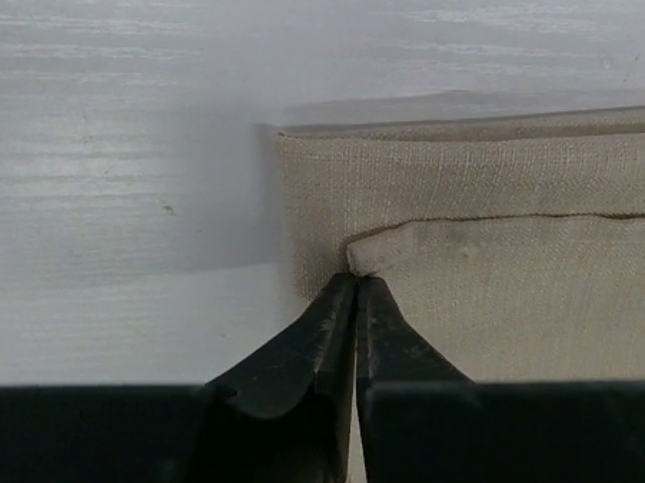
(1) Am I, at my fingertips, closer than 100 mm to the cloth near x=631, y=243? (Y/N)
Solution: Y
